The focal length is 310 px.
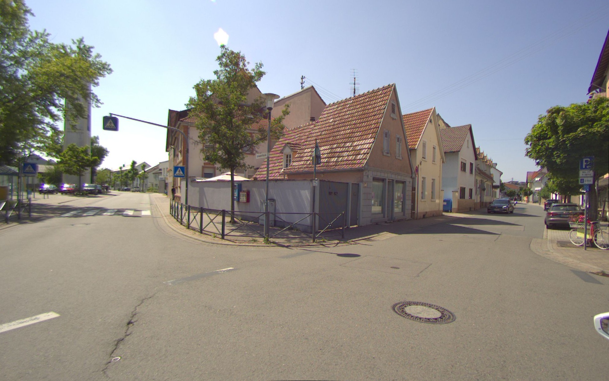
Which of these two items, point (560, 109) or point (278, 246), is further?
point (560, 109)

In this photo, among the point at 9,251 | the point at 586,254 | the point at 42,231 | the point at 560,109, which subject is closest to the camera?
the point at 9,251

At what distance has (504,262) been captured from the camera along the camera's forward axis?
7.62 meters

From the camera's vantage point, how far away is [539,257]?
866 cm

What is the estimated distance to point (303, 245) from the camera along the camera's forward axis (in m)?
9.79

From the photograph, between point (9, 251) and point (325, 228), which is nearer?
point (9, 251)

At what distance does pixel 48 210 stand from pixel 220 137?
1284 centimetres

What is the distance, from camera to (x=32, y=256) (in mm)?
6798

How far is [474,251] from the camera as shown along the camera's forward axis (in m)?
9.00

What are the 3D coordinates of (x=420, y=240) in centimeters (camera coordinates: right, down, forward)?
(389, 159, 1074)

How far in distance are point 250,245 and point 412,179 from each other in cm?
1482

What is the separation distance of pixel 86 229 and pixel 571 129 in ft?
55.6

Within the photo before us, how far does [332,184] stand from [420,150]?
1138cm

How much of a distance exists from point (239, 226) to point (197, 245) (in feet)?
12.1

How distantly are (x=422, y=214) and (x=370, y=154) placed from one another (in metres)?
8.99

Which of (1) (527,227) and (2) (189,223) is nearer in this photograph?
(2) (189,223)

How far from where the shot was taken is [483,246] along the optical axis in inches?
392

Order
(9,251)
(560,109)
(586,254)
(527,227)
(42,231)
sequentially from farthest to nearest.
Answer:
(527,227), (560,109), (42,231), (586,254), (9,251)

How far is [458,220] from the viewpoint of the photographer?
19.3 m

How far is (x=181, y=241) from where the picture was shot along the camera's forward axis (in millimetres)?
9348

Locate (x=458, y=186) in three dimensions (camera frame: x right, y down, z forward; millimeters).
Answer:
(15702, -586, 32370)

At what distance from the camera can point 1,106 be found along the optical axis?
2155cm

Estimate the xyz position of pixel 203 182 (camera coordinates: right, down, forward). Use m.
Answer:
(-6.74, -0.66, 20.31)
